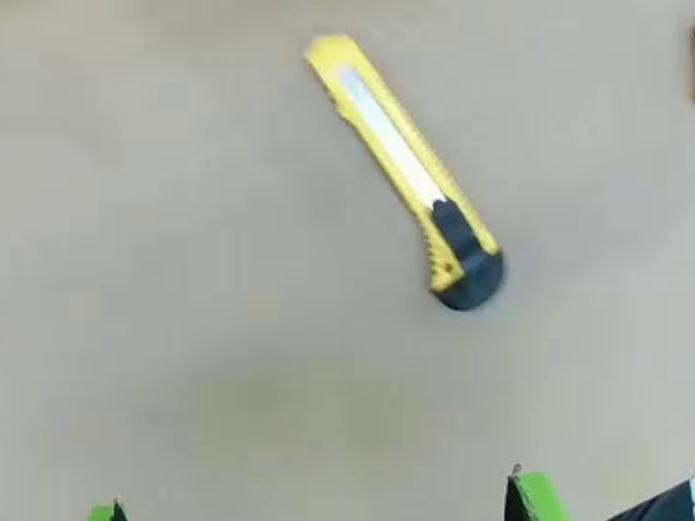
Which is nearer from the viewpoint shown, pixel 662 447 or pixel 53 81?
pixel 53 81

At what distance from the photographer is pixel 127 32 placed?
12.46 inches

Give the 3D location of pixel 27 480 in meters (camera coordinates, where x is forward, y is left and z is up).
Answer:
(0.328, 0.176, -0.120)

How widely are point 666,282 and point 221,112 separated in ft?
0.828

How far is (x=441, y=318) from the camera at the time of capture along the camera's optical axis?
0.338 metres

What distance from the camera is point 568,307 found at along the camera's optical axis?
342 mm

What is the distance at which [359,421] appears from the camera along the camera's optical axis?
1.111 feet

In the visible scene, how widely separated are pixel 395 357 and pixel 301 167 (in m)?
0.106

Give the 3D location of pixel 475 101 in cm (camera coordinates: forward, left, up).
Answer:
(33.2, -6.5, 8.1)

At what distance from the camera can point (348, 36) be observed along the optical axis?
32.5 centimetres

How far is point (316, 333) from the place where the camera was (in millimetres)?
334

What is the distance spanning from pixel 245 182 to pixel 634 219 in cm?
20.5

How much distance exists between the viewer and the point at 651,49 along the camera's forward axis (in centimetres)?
33.7

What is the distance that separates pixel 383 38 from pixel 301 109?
5.5cm

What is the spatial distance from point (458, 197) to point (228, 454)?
0.176 metres

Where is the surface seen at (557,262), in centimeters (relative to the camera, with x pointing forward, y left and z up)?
(34.0, -11.0, 0.0)

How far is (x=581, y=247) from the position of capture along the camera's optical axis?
0.341 m

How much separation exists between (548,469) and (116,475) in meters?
0.236

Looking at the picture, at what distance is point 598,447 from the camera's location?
0.350 m
